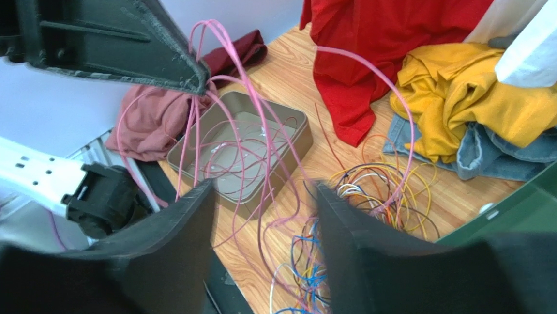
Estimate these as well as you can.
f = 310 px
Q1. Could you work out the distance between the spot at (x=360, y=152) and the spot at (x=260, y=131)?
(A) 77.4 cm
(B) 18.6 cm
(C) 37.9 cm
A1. (B)

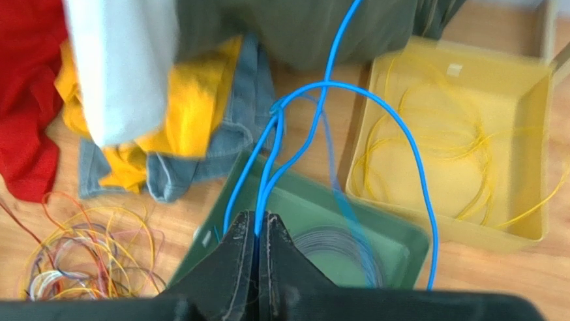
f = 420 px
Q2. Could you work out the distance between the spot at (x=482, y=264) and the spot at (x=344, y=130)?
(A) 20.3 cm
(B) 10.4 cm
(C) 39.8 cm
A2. (A)

